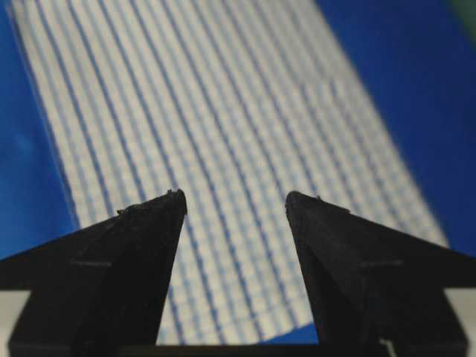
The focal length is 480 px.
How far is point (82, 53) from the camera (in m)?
0.427
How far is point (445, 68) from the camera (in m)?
0.438
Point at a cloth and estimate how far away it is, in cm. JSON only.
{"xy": [235, 103], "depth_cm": 41.6}
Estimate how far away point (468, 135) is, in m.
0.414
